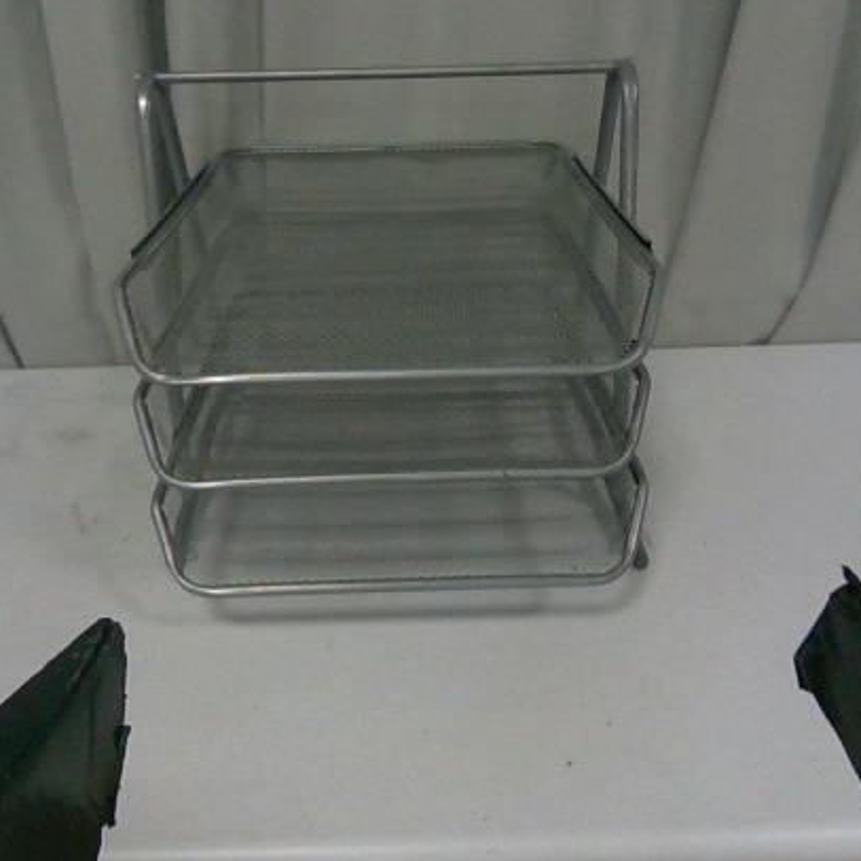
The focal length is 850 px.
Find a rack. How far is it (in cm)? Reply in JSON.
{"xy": [455, 276], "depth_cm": 69.9}
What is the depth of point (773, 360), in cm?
72.7
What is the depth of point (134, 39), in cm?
58.9
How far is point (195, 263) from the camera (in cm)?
54.8
